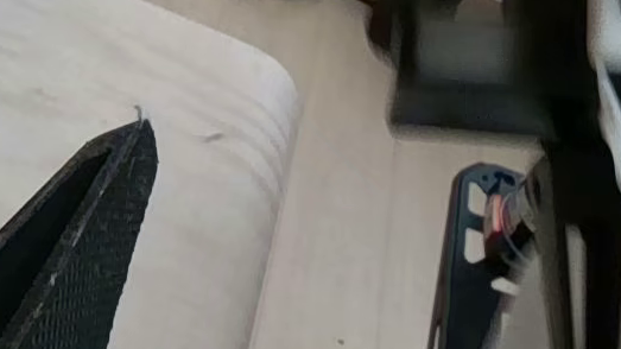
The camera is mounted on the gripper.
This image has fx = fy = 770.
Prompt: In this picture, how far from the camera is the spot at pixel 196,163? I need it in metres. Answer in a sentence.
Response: The spot at pixel 196,163 lies at roughly 0.34 m from the camera.

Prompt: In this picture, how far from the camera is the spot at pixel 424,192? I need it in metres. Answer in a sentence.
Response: The spot at pixel 424,192 lies at roughly 1.47 m from the camera.

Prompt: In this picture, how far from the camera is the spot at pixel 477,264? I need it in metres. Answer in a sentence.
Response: The spot at pixel 477,264 lies at roughly 0.58 m from the camera.

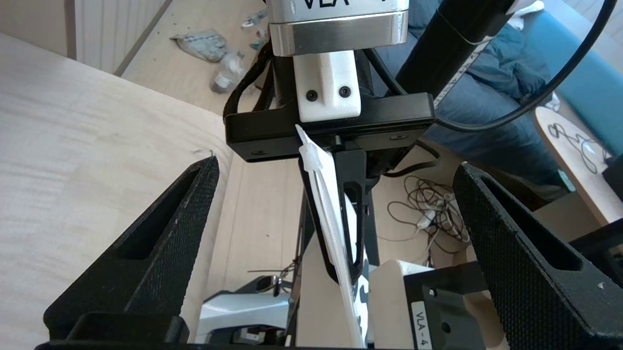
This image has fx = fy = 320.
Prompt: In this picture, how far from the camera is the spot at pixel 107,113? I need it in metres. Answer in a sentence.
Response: The spot at pixel 107,113 lies at roughly 0.31 m from the camera.

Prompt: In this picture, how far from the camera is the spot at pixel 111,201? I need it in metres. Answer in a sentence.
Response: The spot at pixel 111,201 lies at roughly 0.27 m from the camera.

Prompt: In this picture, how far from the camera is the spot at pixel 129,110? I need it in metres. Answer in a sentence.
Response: The spot at pixel 129,110 lies at roughly 0.33 m from the camera.

